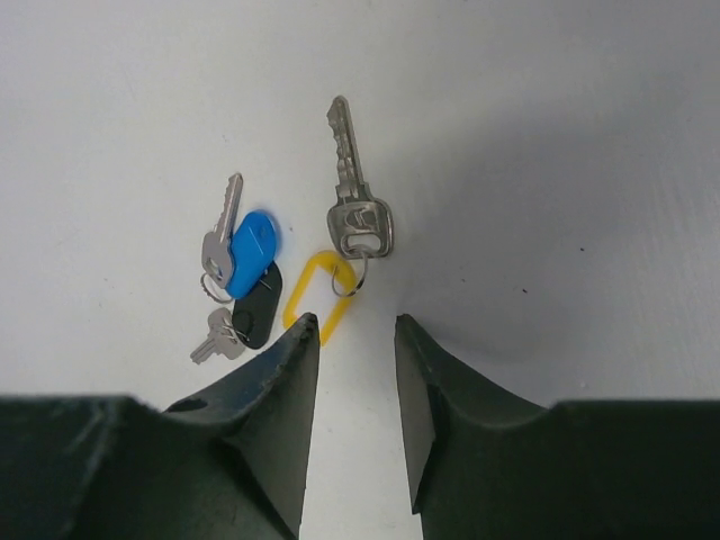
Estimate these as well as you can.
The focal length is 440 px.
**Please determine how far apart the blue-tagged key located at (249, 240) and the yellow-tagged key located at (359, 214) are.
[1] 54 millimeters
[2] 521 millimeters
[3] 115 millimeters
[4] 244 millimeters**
1

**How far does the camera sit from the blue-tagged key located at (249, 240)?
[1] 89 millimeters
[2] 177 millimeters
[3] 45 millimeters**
2

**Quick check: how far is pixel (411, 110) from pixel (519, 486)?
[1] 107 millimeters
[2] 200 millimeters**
1

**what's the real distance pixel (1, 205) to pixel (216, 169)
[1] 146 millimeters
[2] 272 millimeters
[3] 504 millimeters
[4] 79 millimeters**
2

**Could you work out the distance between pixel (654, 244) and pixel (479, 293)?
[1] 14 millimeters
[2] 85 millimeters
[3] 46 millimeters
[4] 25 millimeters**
3

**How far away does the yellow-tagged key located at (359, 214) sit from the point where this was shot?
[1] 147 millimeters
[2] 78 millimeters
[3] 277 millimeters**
1

